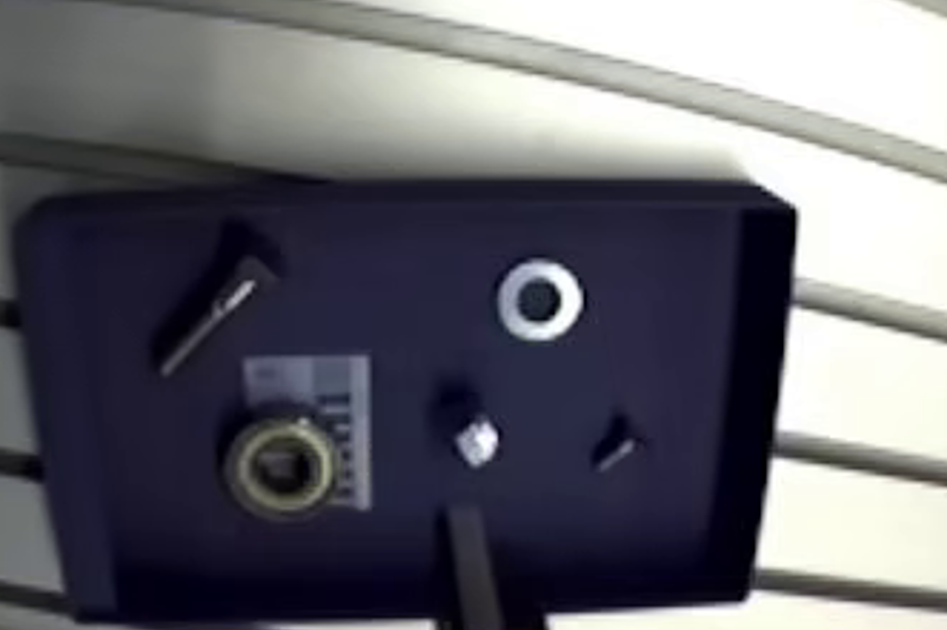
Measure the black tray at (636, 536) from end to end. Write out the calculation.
True span ≈ 21.1 cm
Edge pixels: (36, 407), (777, 392)
Apparent span = √((777 − 36)² + (407 − 392)²) = 741 px
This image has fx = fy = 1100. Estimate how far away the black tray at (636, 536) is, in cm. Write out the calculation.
Depth = focal length × true span ÷ apparent span = 1100 × 21.1 ÷ 741 = 31.3 cm
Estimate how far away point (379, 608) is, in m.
0.332
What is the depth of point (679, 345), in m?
0.315
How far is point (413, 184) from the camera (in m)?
0.292
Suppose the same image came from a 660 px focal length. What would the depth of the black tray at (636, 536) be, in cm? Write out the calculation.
Depth = focal length × true span ÷ apparent span = 660 × 21.1 ÷ 741 = 18.8 cm
